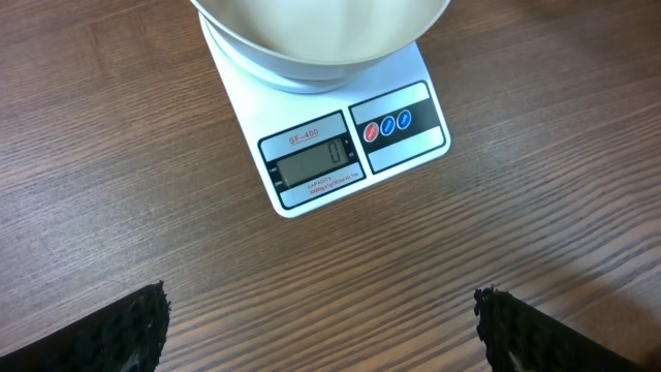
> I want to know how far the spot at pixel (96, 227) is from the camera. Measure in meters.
I'd estimate 0.241 m.
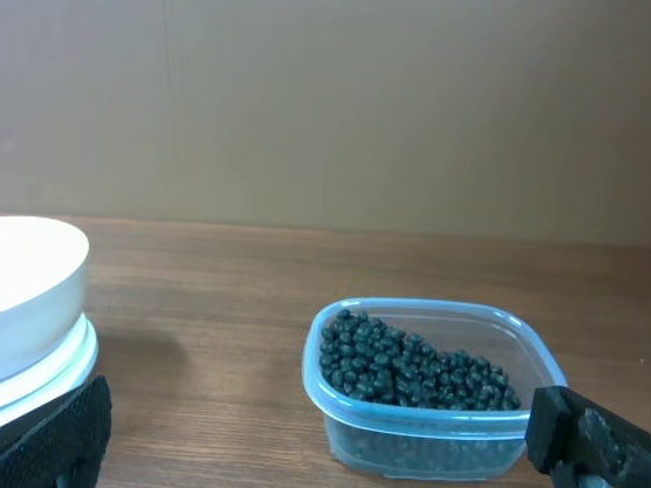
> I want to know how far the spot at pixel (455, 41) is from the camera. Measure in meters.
I'd estimate 0.527 m.
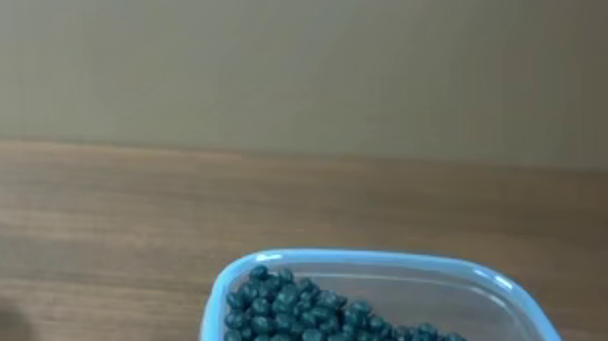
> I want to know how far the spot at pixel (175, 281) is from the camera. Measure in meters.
I'd estimate 0.429 m.
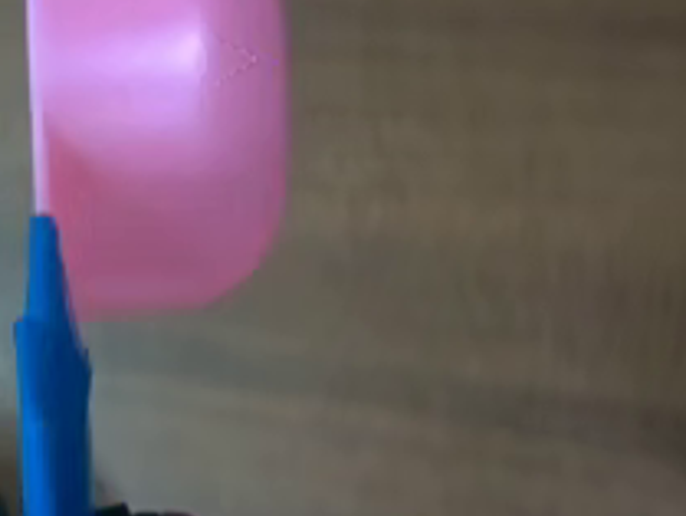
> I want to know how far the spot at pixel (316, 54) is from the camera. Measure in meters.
I'd estimate 0.375 m.
